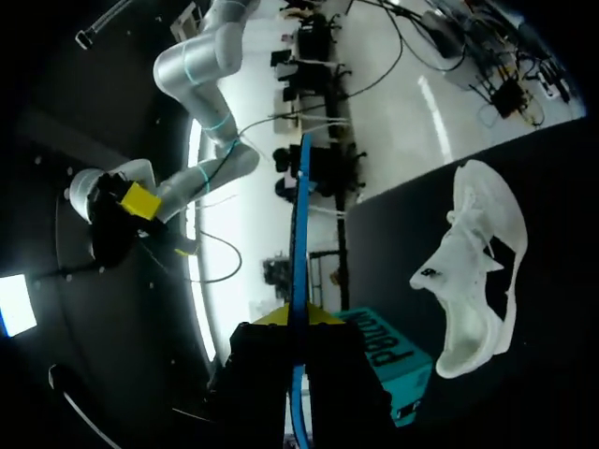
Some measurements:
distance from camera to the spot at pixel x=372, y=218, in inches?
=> 24.7 inches.
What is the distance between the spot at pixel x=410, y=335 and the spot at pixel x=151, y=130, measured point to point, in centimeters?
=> 400.6 centimeters.
